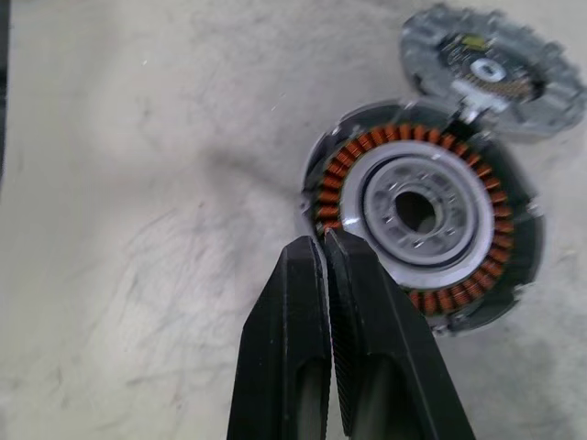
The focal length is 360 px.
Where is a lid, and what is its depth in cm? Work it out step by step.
Position in the image: (480, 61)
Opposite edges: (406, 23), (580, 120)
Size in the image = √((580 − 406)² + (120 − 23)²) = 199 px
Real size ≈ 9.3 cm
Distance = focal length × real size / size in the image = 360 × 9.3 / 199 = 16.8 cm
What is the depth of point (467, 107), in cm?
16.1
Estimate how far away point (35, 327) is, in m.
0.135
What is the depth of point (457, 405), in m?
0.053
